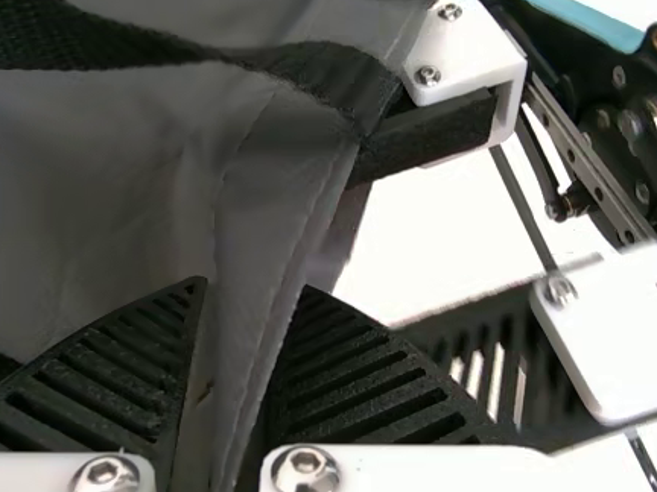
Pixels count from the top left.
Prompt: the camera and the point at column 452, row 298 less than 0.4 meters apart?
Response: Nope

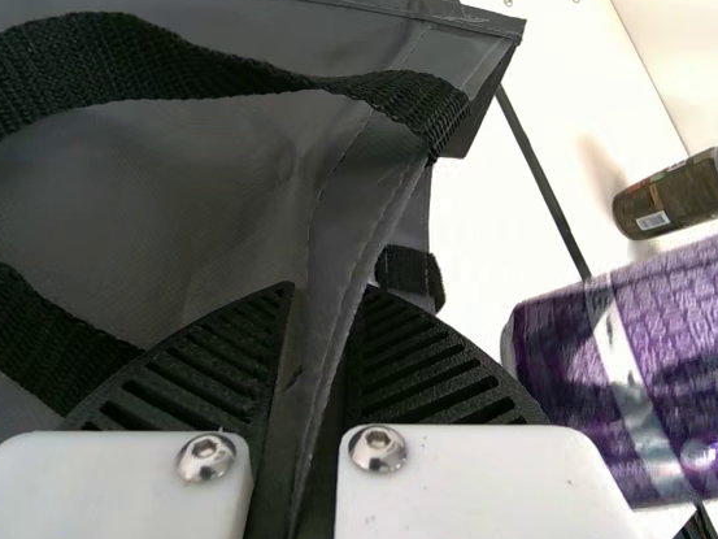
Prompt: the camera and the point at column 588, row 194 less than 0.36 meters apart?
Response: Nope

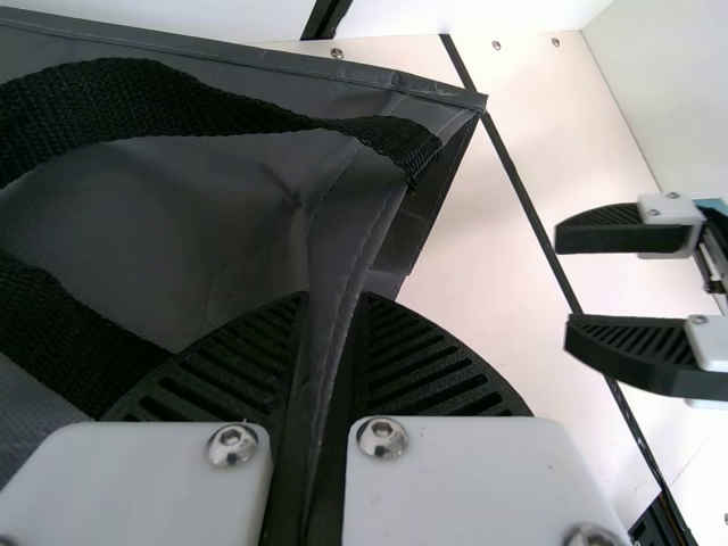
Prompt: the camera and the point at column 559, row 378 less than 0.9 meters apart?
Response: Yep

